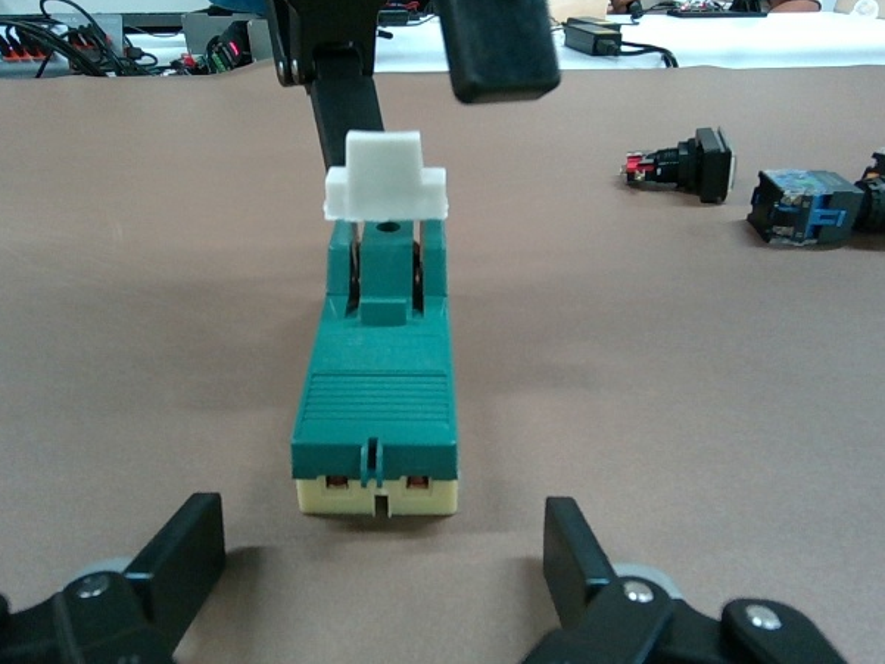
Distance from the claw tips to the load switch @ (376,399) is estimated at 40 millimetres.
